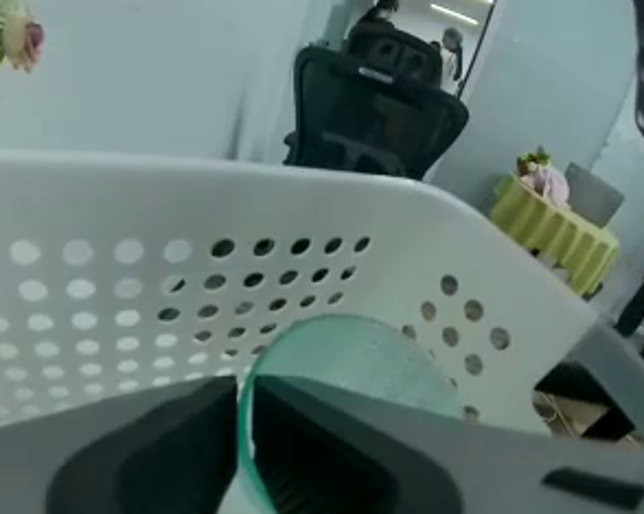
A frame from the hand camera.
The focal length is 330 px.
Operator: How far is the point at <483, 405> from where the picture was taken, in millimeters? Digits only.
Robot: 129
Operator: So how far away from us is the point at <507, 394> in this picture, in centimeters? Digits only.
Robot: 12.4
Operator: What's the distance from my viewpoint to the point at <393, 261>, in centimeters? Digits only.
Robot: 15.3
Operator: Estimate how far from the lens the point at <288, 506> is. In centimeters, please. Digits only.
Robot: 9.0
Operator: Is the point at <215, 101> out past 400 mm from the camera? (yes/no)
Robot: yes
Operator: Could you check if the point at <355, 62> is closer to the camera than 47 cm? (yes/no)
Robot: no
